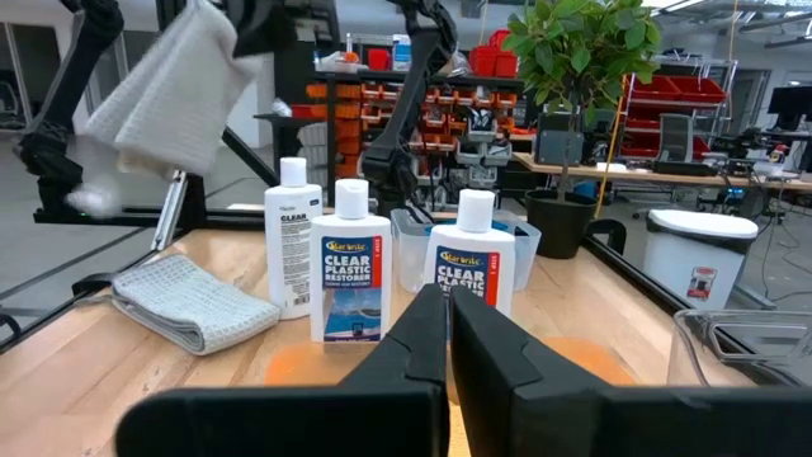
To tow the grey waffle-checked cloth at (207, 316) further from the centre of the photo, which side of it should the rope be tied to, left or right? Answer: left
Which side edge of the image, right or left, would the grey waffle-checked cloth at (207, 316) reach if pushed sideways along the longest route out? Answer: right
